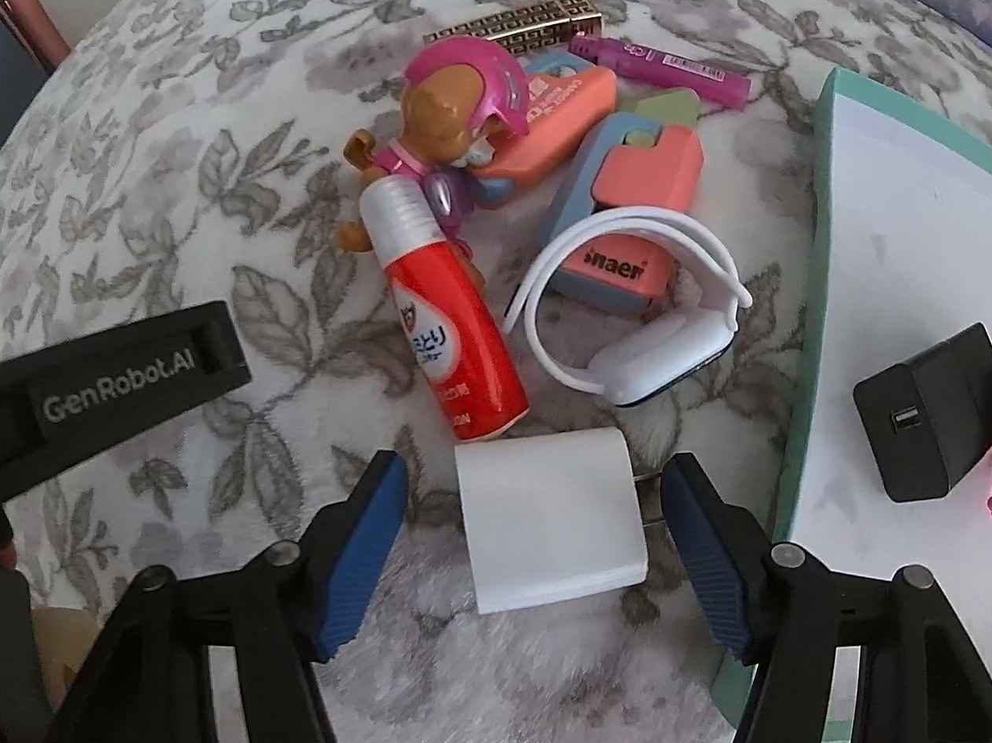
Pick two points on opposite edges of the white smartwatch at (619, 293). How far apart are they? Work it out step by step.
True size ≈ 4.9 cm
Opposite edges: (557, 236), (701, 367)
Apparent size = √((701 − 557)² + (367 − 236)²) = 195 px
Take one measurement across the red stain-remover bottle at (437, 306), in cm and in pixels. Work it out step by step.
True size ≈ 2.1 cm
Opposite edges: (403, 324), (475, 288)
Apparent size = √((475 − 403)² + (324 − 288)²) = 80 px
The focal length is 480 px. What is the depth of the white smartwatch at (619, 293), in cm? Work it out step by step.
Distance = focal length × true size ÷ apparent size = 480 × 4.9 ÷ 195 = 12.1 cm
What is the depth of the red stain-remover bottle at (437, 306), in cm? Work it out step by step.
Distance = focal length × true size ÷ apparent size = 480 × 2.1 ÷ 80 = 12.6 cm
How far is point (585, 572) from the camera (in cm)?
10.1
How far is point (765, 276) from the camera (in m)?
0.151
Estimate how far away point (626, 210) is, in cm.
11.6
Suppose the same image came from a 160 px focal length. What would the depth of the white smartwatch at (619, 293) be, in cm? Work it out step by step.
Distance = focal length × true size ÷ apparent size = 160 × 4.9 ÷ 195 = 4.0 cm
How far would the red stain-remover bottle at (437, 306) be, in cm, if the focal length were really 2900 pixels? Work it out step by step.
Distance = focal length × true size ÷ apparent size = 2900 × 2.1 ÷ 80 = 76.1 cm
